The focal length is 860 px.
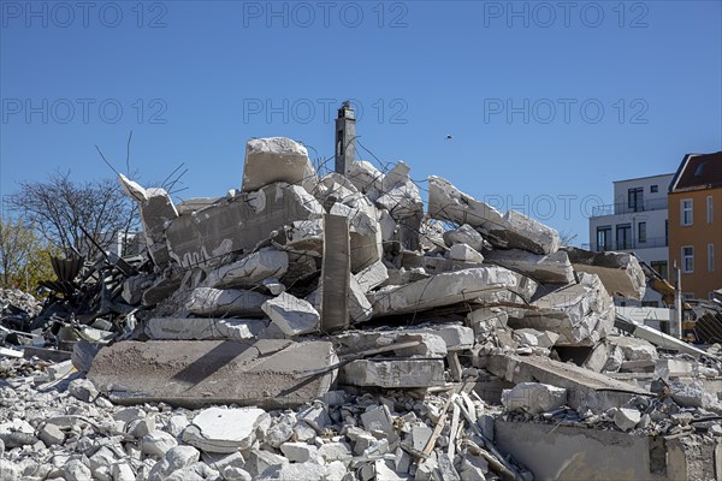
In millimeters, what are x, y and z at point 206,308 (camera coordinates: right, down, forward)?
(-1652, 726, 9195)

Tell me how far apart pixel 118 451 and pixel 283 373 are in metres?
1.68

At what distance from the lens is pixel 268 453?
259 inches

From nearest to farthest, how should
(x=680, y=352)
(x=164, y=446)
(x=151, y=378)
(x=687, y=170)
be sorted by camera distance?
(x=164, y=446) → (x=151, y=378) → (x=680, y=352) → (x=687, y=170)

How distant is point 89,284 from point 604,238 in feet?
101

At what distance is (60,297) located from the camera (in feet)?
48.3

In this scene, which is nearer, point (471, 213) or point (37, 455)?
point (37, 455)

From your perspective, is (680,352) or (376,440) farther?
(680,352)

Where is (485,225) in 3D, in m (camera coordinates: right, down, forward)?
(1.59, -0.19, 11.00)

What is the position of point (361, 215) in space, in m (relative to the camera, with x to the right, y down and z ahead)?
(0.01, -0.28, 9.62)

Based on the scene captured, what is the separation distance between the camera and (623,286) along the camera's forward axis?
40.6ft

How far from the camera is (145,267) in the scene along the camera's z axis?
12.9 meters

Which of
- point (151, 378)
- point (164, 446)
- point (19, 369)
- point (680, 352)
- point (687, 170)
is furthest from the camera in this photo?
point (687, 170)

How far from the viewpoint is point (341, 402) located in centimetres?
751

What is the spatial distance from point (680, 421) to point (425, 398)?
2.17 meters

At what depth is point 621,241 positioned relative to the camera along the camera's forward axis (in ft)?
131

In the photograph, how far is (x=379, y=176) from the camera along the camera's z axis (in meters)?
11.7

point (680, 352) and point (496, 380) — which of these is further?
point (680, 352)

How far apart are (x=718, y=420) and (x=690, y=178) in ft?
101

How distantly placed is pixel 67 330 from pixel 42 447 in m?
4.85

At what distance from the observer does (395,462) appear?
6.69 meters

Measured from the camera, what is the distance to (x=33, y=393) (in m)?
8.12

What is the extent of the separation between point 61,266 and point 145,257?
83.0 inches
